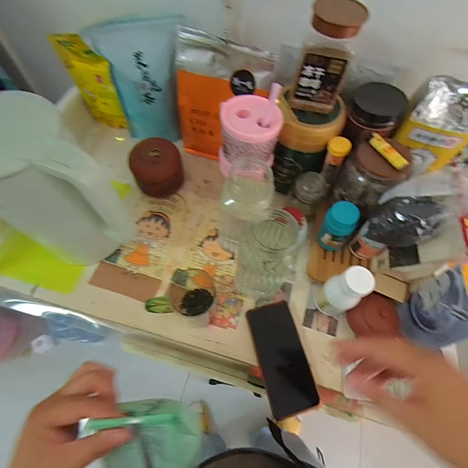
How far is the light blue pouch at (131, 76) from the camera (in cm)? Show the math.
Endpoints: (138, 17), (138, 139)
Real span ≈ 24.1 cm
Span in pixels = 139 - 17 = 122 px
Focal length ≈ 260 px
Depth = focal length * real span / span in pixels = 260 * 24.1 / 122 = 51.4 cm
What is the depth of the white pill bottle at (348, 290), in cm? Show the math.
Endpoints: (316, 307), (373, 275)
Real span ≈ 10.3 cm
Span in pixels = sqrt((373 - 316)^2 + (307 - 275)^2) = 65 px
Depth = focal length * real span / span in pixels = 260 * 10.3 / 65 = 41.2 cm
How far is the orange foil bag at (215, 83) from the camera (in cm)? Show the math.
Endpoints: (215, 35), (215, 160)
Real span ≈ 24.6 cm
Span in pixels = 160 - 35 = 125 px
Depth = focal length * real span / span in pixels = 260 * 24.6 / 125 = 51.2 cm
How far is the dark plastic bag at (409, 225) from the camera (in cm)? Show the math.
Endpoints: (367, 222), (445, 220)
Real span ≈ 11.3 cm
Span in pixels = sqrt((445 - 367)^2 + (222 - 220)^2) = 78 px
Depth = focal length * real span / span in pixels = 260 * 11.3 / 78 = 37.7 cm
